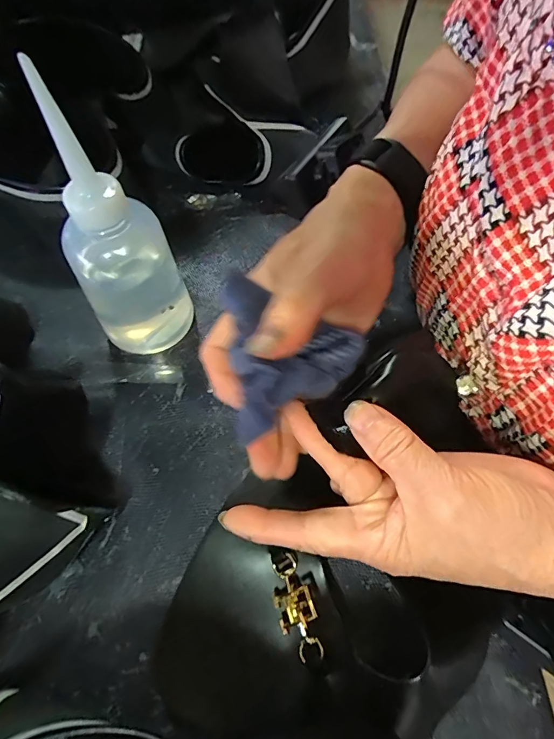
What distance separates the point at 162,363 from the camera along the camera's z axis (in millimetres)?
302

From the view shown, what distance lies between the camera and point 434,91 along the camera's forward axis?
0.264 metres

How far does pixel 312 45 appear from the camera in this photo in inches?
16.15

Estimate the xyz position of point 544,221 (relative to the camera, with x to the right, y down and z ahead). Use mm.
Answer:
(112, -62, 177)

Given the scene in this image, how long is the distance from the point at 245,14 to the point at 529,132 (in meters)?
0.303

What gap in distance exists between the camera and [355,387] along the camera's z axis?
20.7 centimetres

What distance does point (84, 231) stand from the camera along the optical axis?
222 millimetres

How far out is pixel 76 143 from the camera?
215mm

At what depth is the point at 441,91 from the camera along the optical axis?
0.263 m

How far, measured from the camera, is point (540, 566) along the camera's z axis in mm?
153

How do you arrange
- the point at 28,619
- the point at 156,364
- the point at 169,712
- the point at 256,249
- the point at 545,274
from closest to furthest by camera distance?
the point at 545,274 < the point at 169,712 < the point at 28,619 < the point at 156,364 < the point at 256,249

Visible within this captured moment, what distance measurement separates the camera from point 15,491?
20.9 cm

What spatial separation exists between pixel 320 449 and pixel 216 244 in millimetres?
227

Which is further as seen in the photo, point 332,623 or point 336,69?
point 336,69

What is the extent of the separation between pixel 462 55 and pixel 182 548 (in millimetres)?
342

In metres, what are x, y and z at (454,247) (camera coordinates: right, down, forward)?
(0.092, -0.064, 0.219)

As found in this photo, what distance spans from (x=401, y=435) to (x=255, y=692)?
5.75 inches

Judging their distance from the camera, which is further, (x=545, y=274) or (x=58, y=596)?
(x=58, y=596)

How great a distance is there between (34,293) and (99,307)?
0.090m

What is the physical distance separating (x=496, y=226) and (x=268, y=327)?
0.360 feet

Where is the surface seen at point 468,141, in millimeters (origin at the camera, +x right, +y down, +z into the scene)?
(95, -114, 210)

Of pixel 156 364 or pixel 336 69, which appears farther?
pixel 336 69

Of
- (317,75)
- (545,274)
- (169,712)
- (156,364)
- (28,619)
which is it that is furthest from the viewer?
(317,75)
